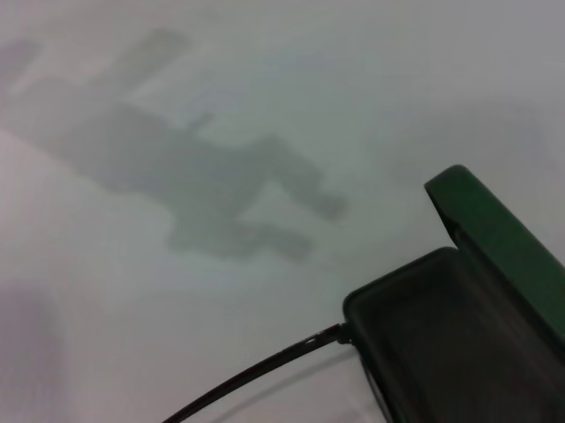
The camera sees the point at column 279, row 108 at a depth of 42.3 cm.
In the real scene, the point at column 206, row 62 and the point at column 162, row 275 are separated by 19.0 cm, point to point.
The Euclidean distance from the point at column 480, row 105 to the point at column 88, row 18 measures 36.1 cm.
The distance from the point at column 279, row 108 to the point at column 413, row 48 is 11.5 cm.
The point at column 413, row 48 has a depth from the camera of 42.3 cm.
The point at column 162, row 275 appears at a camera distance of 38.2 cm.
